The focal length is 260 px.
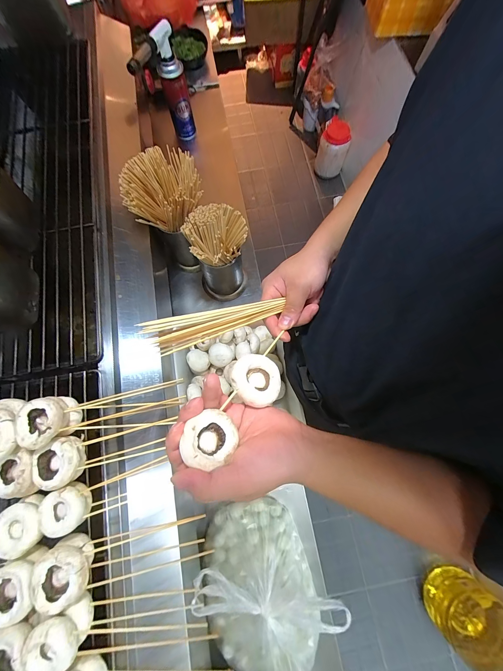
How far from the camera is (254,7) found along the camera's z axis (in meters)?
1.247

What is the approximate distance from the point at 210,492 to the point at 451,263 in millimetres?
408

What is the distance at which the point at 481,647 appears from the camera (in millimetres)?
960

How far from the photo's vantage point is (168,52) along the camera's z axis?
0.588 meters

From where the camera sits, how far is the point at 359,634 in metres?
1.086

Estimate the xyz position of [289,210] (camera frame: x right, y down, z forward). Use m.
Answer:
(0.245, -0.801, 1.641)

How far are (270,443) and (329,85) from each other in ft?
6.224

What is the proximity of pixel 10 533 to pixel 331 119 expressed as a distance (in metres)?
2.000

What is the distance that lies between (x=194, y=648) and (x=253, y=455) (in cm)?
57.0

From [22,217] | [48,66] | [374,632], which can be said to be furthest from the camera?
[374,632]

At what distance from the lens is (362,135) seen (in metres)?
1.432

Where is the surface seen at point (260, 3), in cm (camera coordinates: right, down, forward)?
(4.3, -163.7, 126.0)

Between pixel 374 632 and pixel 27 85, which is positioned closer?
pixel 27 85

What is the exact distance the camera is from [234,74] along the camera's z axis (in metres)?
1.635

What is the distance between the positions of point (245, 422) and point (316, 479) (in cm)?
8.4

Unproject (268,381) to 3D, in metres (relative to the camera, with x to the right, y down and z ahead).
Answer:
(0.019, 0.050, 0.279)

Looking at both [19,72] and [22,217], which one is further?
[19,72]

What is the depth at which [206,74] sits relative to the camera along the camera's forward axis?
0.866 meters

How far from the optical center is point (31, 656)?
10.26 inches

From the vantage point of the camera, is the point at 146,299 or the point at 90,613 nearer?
the point at 90,613

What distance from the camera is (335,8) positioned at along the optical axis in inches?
45.41

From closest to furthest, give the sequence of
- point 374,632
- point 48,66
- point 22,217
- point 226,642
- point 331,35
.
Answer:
point 22,217 → point 226,642 → point 48,66 → point 374,632 → point 331,35

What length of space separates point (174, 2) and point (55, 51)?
41.6 centimetres
